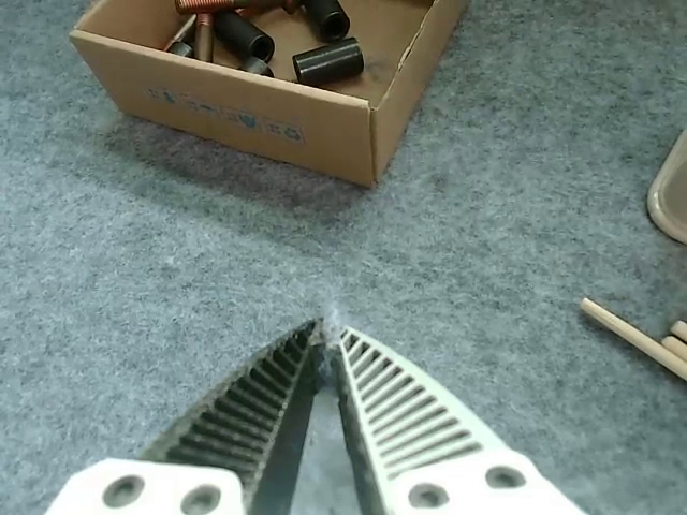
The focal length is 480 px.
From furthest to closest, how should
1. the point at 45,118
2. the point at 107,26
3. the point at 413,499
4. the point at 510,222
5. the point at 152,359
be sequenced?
the point at 45,118
the point at 107,26
the point at 510,222
the point at 152,359
the point at 413,499

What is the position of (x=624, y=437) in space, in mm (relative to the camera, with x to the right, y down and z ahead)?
(100, 65, 172)

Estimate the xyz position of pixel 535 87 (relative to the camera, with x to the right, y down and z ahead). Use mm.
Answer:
(102, -88, 257)

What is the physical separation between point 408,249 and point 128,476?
0.156 meters

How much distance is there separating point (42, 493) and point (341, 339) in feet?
0.435

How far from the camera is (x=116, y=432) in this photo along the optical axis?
0.184 meters

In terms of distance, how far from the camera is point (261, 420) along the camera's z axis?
3.82 inches

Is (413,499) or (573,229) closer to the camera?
(413,499)

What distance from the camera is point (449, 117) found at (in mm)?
251

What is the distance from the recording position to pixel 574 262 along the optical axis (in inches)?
8.13

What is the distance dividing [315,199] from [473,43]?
0.137 m

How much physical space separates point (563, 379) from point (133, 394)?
165 mm

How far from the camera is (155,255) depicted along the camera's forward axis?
22.2 cm

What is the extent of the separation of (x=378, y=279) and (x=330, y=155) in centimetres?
6.1

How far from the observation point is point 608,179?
22.6 centimetres

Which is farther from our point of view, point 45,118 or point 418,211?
point 45,118

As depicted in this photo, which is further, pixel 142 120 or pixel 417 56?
pixel 142 120

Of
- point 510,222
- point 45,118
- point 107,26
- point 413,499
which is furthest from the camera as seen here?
point 45,118

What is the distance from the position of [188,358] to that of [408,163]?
13.5cm

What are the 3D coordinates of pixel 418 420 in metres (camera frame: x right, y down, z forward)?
(0.015, 0.033, 0.096)

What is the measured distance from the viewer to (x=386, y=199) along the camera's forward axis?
0.748ft

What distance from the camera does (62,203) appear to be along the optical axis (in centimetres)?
24.0

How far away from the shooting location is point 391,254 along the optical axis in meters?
0.213
